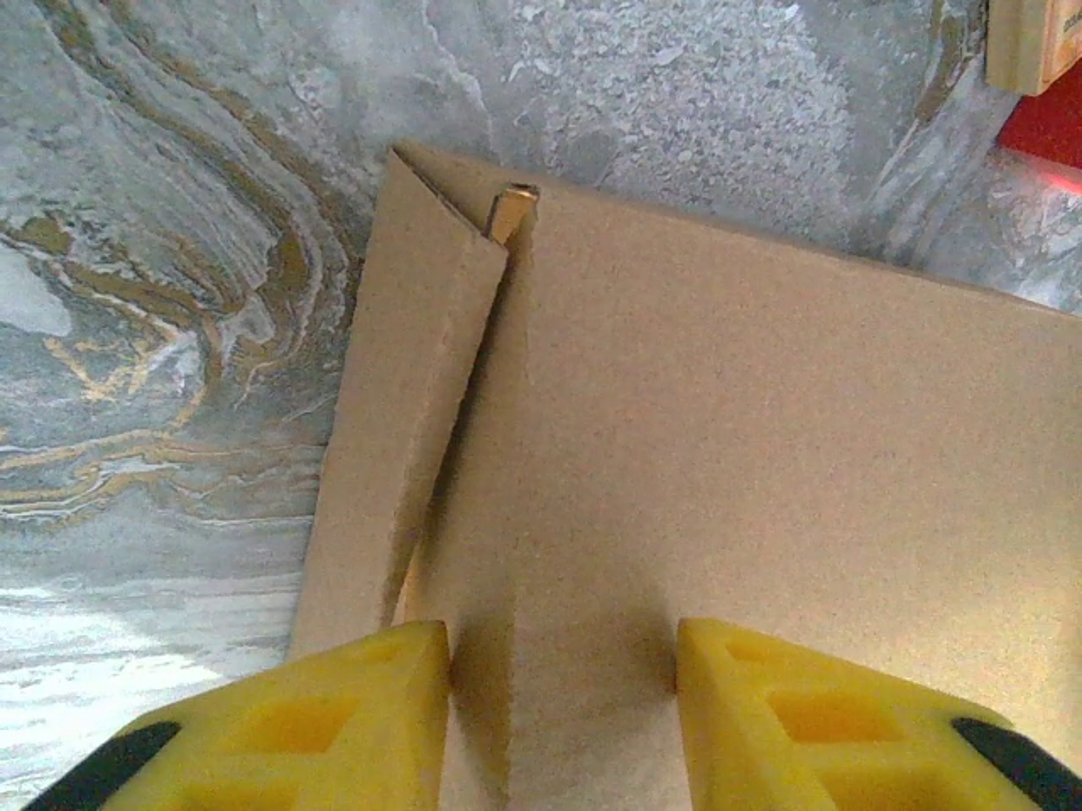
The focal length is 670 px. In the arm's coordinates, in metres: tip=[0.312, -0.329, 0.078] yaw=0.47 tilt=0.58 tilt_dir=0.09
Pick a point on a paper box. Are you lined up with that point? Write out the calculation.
Paper box: at (817, 448)
Going straight down, the gripper lands at: (558, 656)
Gap right in the picture ≈ 0.050 m
Gap up in the picture ≈ 0.014 m
Picture right, in the arm's axes = (cos(yaw), sin(yaw)) = (cos(0.47), sin(0.47)) = (0.892, 0.453)
Picture up, in the arm's axes = (-sin(yaw), cos(yaw)) = (-0.453, 0.892)
Move = gap right * picture right + gap up * picture up = 0.050 * (0.892, 0.453) + 0.014 * (-0.453, 0.892) = (0.038, 0.035) m
Goal = tip + move = (0.312, -0.329) + (0.038, 0.035) = (0.350, -0.294) m
Length of the move = sqrt(0.038^2 + 0.035^2) = 0.052 m
Lined up (within 0.02 m)? 0.052 >= 0.02, so no
